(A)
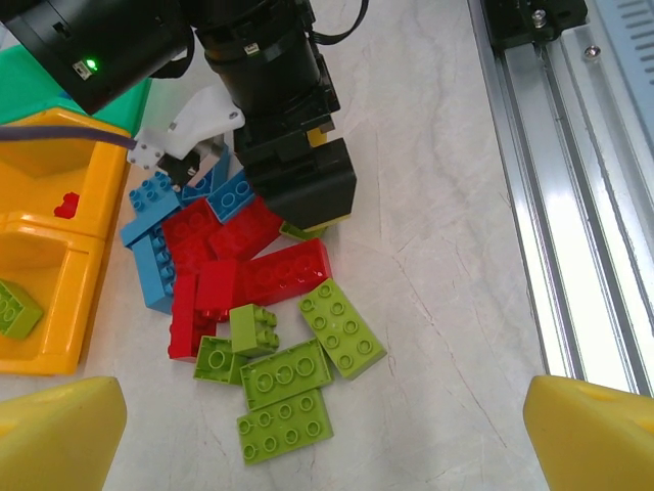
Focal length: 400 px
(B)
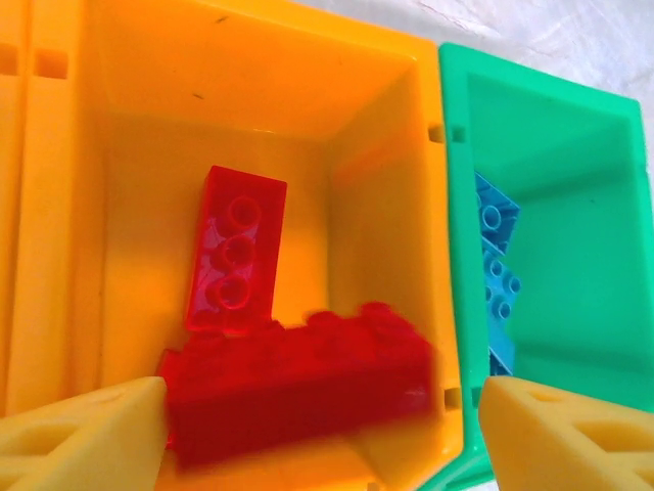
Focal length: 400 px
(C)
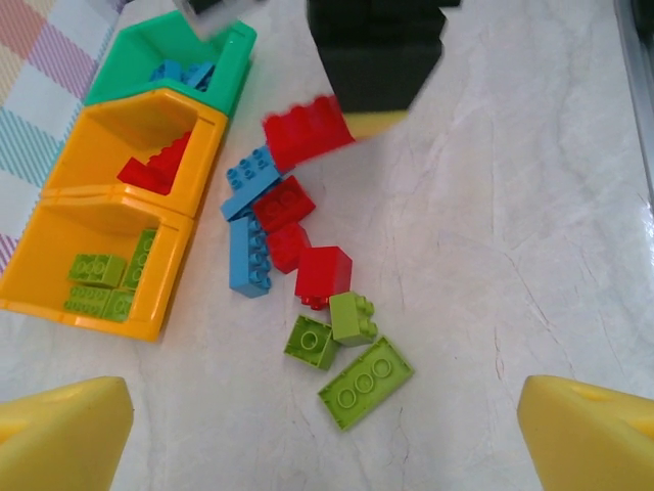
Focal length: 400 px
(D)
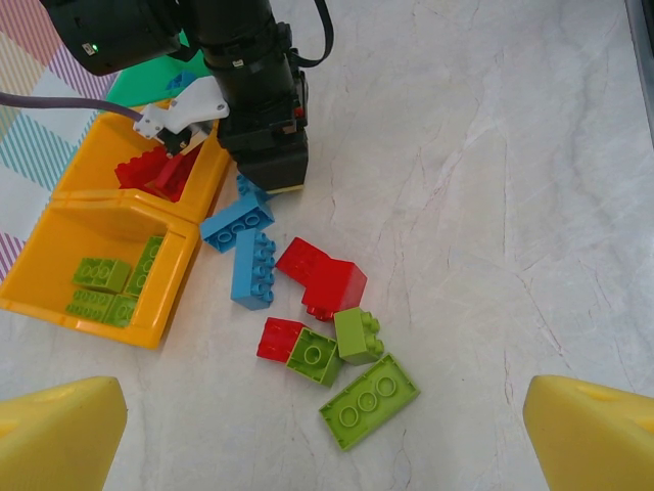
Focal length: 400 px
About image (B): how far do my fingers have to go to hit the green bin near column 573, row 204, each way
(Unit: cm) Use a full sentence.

Relative to the jaws and in their own frame, the green bin near column 573, row 204 is 13.1 cm to the right, 0.1 cm up and 12.8 cm forward.

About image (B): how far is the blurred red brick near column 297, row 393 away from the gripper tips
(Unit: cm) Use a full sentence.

The distance from the fingertips to the blurred red brick near column 297, row 393 is 0.7 cm.

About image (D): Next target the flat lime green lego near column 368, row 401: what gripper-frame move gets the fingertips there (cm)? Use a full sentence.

In the tool frame, the flat lime green lego near column 368, row 401 is offset from the fingertips by 3.1 cm to the right, 13.8 cm down and 12.7 cm forward.

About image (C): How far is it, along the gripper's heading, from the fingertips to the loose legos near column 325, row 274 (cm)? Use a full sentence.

The fingertips would draw even with the loose legos near column 325, row 274 after a forward move of 18.9 cm.

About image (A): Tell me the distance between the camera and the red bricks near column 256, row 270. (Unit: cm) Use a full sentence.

Judging by eye, the red bricks near column 256, row 270 are 30.6 cm from the camera.

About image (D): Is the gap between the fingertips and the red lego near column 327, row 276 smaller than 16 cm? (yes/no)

no

